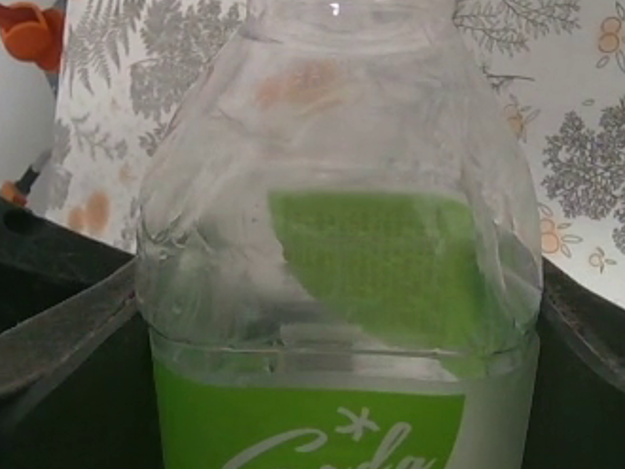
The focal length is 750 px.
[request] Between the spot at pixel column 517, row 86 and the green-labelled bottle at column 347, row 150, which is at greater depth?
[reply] the spot at pixel column 517, row 86
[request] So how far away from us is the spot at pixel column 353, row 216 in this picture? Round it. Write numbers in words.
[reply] ten centimetres
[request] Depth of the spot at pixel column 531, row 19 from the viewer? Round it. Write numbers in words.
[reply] thirty-five centimetres
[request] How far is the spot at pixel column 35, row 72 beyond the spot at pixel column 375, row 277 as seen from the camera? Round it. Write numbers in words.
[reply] sixty-nine centimetres
